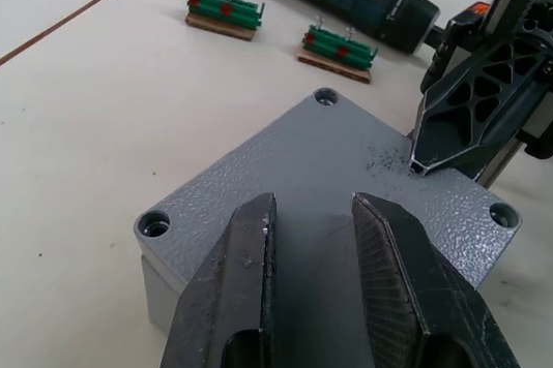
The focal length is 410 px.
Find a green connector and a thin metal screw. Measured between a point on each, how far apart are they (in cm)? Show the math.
Green connector: pixel (320, 40), depth ≈ 25.6 cm
Thin metal screw: pixel (550, 68), depth ≈ 14.3 cm
Difference in the image plane ≈ 8.4 cm
Depth difference = 25.6 - 14.3 = 11.3 cm
Total distance = √(difference in the image plane² + depth difference²) = √(8.4² + 11.3²) = 14.1 cm
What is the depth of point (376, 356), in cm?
7.6
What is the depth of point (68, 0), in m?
0.238
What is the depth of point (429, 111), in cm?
12.4
